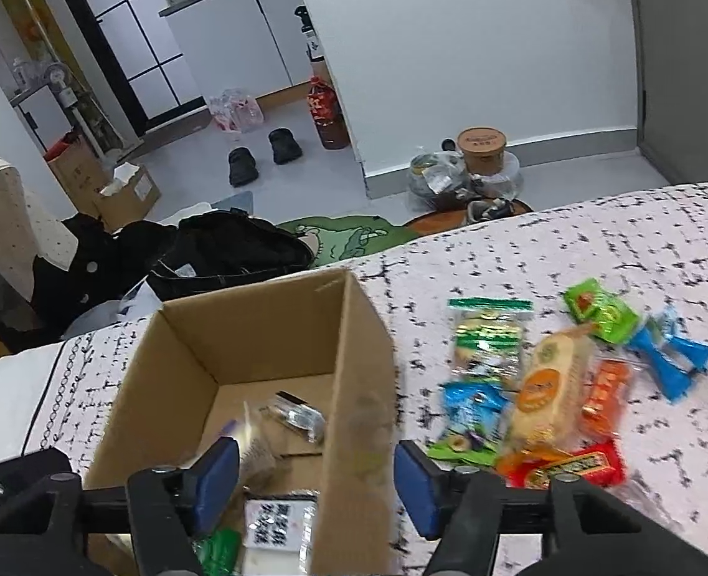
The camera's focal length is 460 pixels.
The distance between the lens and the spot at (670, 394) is 0.25 metres.
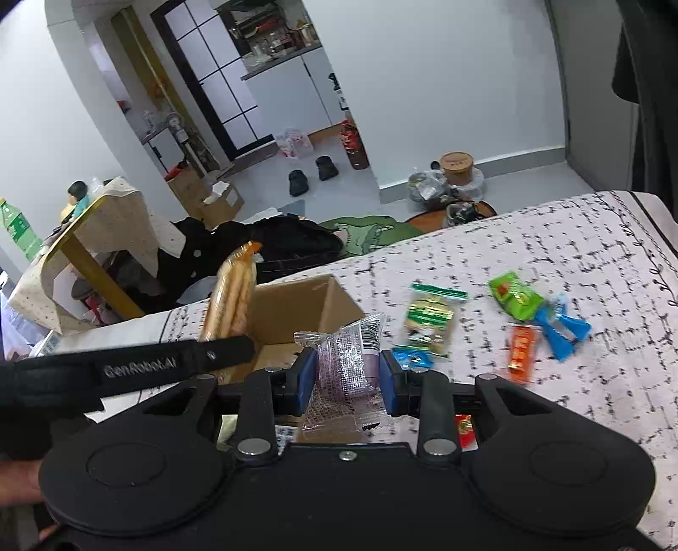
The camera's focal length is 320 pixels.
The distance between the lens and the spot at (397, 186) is 1.34 metres.
